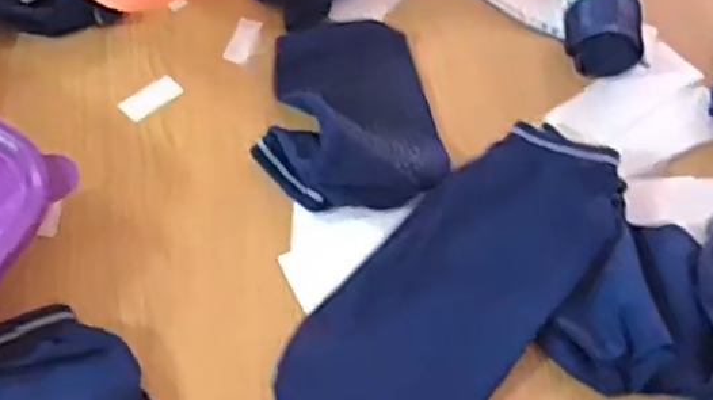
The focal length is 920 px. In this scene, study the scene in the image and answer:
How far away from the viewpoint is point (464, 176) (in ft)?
1.58

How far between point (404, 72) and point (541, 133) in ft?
0.28

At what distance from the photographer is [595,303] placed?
449mm

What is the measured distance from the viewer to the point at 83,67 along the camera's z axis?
521mm

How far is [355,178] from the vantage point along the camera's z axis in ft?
1.52

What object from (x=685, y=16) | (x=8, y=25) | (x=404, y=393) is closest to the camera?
(x=404, y=393)

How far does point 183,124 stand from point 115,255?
0.09 meters

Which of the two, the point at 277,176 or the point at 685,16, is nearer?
the point at 277,176

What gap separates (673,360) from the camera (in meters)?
0.43

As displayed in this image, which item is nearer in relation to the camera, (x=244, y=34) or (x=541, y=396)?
(x=541, y=396)

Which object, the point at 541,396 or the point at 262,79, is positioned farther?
the point at 262,79

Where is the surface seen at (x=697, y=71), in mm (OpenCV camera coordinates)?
(203, -77, 555)

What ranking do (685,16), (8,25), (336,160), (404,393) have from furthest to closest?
1. (685,16)
2. (8,25)
3. (336,160)
4. (404,393)

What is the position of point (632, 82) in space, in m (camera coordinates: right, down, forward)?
(0.161, -0.069, 0.543)

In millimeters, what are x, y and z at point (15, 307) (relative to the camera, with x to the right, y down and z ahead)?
(-159, 50, 425)

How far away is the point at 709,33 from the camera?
0.57m

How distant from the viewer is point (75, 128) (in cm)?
49.1

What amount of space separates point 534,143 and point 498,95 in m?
0.05

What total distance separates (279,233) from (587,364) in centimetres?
16.2

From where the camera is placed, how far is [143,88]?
514 mm

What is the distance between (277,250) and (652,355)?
0.608ft

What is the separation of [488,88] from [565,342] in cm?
16.2

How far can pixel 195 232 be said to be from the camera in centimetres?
46.1
